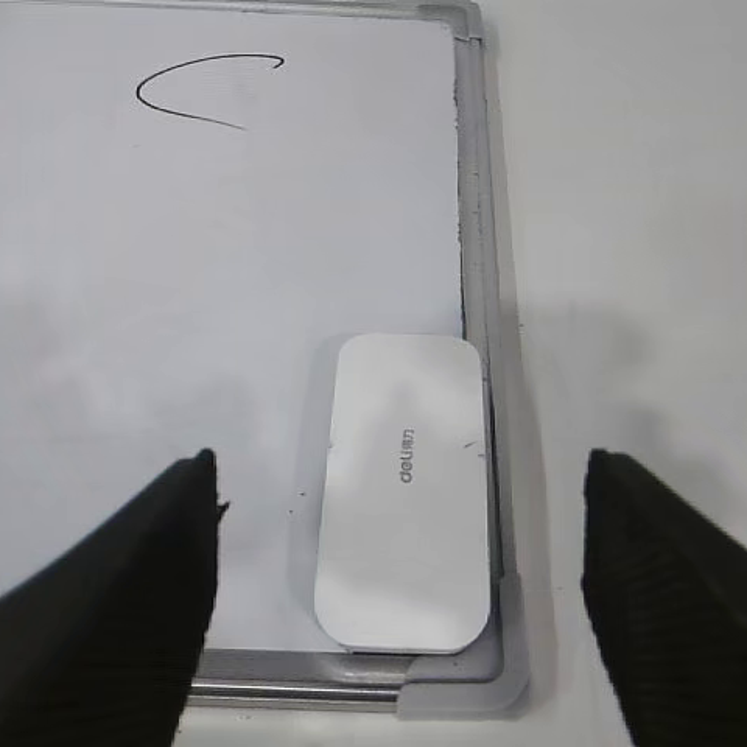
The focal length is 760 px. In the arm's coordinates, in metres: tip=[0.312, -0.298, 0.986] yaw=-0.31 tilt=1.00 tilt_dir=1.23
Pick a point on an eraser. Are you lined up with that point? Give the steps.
Eraser: pixel (405, 492)
Spot straight below the gripper: (368, 693)
Offset right in the image ~ 0.012 m
Offset up in the image ~ 0.064 m
Image right, in the arm's axes = (cos(yaw), sin(yaw)) = (cos(-0.31), sin(-0.31)) = (0.952, -0.305)
Image up, in the arm's axes = (-sin(yaw), cos(yaw)) = (0.305, 0.952)
Move = offset right * image right + offset up * image up = 0.012 * (0.952, -0.305) + 0.064 * (0.305, 0.952) = (0.031, 0.057) m
Goal = tip + move = (0.312, -0.298) + (0.031, 0.057) = (0.343, -0.241) m
Length of the move = sqrt(0.031**2 + 0.057**2) = 0.065 m
Lined up (within 0.02 m)? 0.065 >= 0.02, so no
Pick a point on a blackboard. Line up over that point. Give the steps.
Blackboard: pixel (92, 310)
Spot straight below the gripper: (368, 693)
Offset right in the image ~ -0.135 m
Offset up in the image ~ 0.173 m
Image right, in the arm's axes = (cos(yaw), sin(yaw)) = (cos(-0.31), sin(-0.31)) = (0.952, -0.305)
Image up, in the arm's axes = (-sin(yaw), cos(yaw)) = (0.305, 0.952)
Move = offset right * image right + offset up * image up = -0.135 * (0.952, -0.305) + 0.173 * (0.305, 0.952) = (-0.076, 0.206) m
Goal = tip + move = (0.312, -0.298) + (-0.076, 0.206) = (0.236, -0.092) m
Length of the move = sqrt((-0.076)**2 + 0.206**2) = 0.220 m
Lined up before moving (within 0.02 m)? 0.220 >= 0.02, so no
